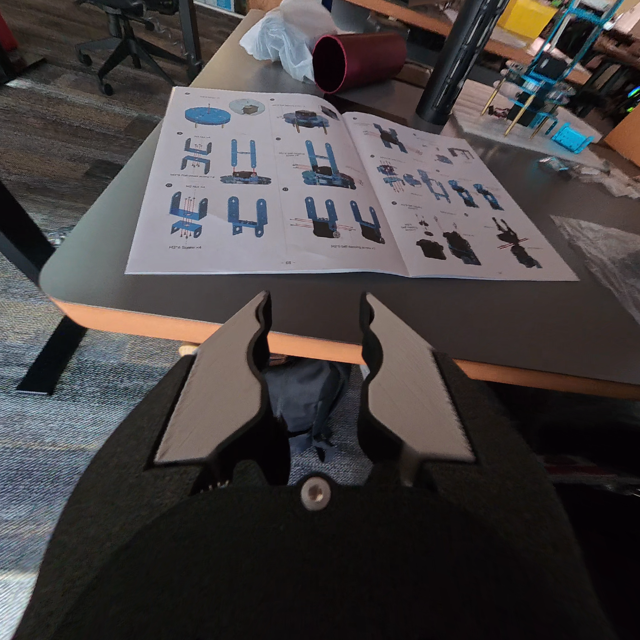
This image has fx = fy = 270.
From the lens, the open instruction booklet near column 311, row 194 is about 24.8 centimetres away.
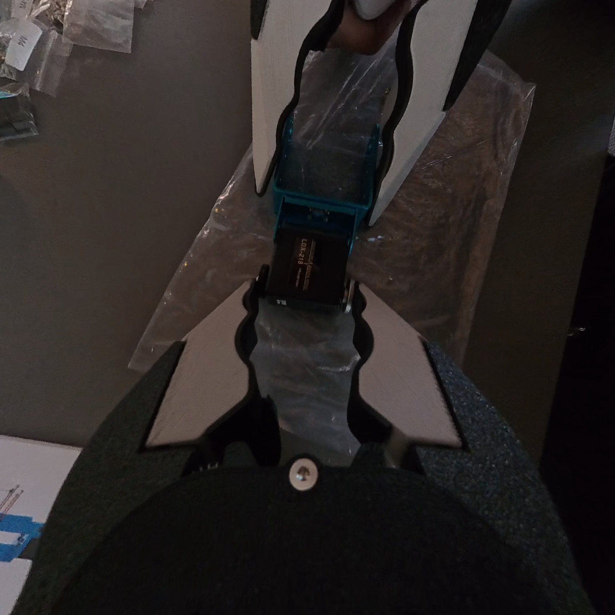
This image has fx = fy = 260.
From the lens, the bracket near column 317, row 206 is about 14.5 centimetres away.
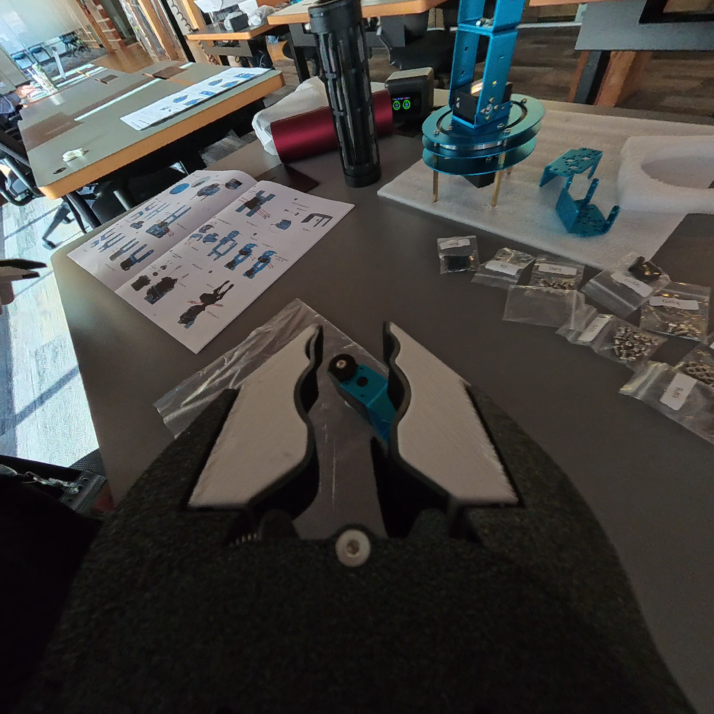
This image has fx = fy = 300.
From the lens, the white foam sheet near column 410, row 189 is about 40.5 centimetres away.
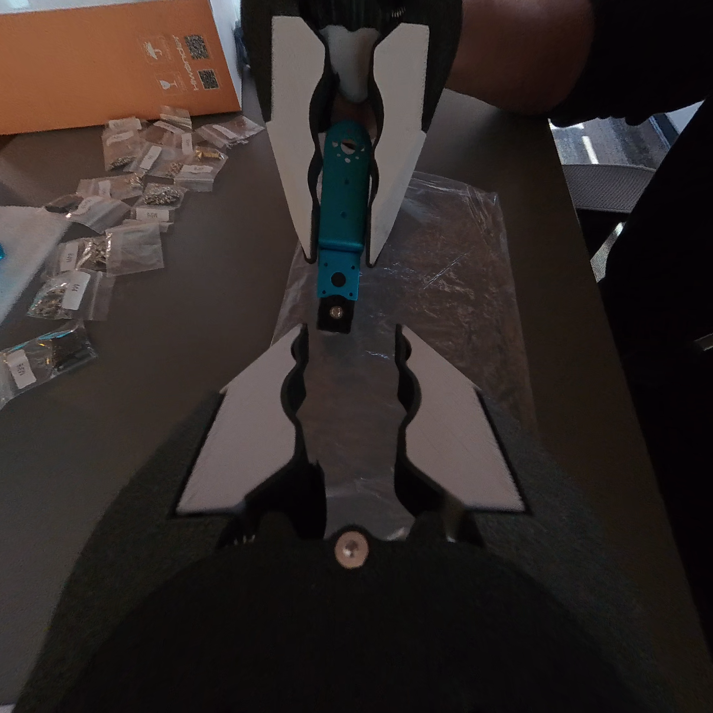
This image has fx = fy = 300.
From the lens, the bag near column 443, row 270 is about 23.9 centimetres away.
